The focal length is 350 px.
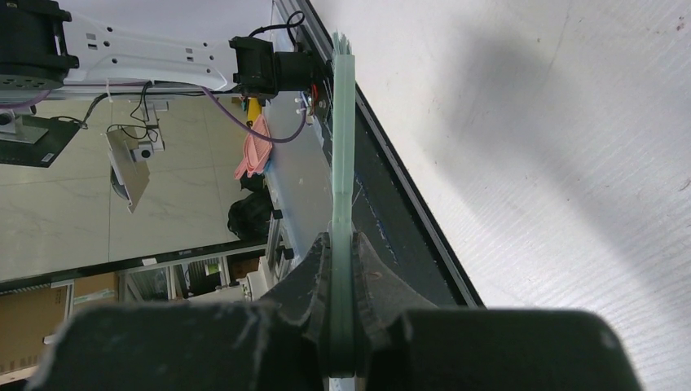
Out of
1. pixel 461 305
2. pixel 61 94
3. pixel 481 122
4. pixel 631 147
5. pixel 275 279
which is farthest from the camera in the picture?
pixel 275 279

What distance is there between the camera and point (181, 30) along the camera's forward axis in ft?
2.499

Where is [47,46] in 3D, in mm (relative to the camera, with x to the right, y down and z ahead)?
(-308, -158, 360)

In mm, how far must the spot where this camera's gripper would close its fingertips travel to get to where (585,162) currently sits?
157

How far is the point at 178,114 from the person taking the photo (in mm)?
3298

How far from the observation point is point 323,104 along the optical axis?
0.555 m

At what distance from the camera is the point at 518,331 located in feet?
0.106

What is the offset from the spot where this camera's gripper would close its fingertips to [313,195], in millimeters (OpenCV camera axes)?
(-63, -25, 537)

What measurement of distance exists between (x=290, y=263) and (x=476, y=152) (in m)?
0.699

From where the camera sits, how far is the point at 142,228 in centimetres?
271.0

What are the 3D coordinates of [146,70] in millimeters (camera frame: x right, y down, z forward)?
(-248, -159, 432)

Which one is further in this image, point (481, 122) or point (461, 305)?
point (461, 305)

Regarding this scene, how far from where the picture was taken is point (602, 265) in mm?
202

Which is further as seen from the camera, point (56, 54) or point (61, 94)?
point (61, 94)

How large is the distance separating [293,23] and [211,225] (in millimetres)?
2518

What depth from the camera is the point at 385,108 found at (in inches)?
15.81

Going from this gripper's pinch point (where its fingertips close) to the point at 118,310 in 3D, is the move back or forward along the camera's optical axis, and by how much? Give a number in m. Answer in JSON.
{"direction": "back", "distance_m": 0.116}

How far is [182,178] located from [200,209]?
1.088ft

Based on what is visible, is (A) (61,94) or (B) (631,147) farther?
(A) (61,94)

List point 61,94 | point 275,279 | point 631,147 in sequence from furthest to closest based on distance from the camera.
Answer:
point 275,279 > point 61,94 > point 631,147

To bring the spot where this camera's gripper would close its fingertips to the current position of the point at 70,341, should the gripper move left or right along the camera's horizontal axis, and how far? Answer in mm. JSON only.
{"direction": "left", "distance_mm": 24}

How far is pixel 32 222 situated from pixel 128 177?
2.358 metres

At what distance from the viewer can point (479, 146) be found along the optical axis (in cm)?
27.8

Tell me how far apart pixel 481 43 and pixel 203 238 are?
289.3 cm

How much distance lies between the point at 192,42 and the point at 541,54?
426mm

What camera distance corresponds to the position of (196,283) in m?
2.745

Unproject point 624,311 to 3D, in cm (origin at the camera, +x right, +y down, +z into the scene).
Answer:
(15.5, 6.3, 19.4)
